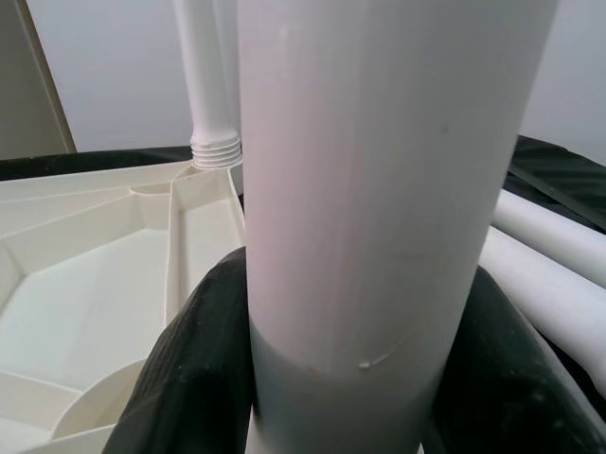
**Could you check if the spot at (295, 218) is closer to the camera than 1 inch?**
Nope

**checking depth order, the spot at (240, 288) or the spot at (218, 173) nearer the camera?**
The spot at (240, 288)

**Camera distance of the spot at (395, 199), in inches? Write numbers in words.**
Two inches

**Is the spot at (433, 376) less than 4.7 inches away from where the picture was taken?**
Yep

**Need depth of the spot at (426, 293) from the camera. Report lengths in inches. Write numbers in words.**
Two inches

